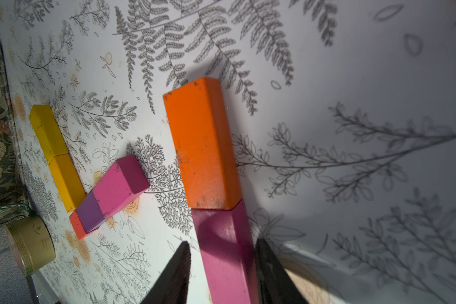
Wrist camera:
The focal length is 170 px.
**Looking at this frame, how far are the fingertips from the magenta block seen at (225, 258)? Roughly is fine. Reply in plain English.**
That's about 7mm.

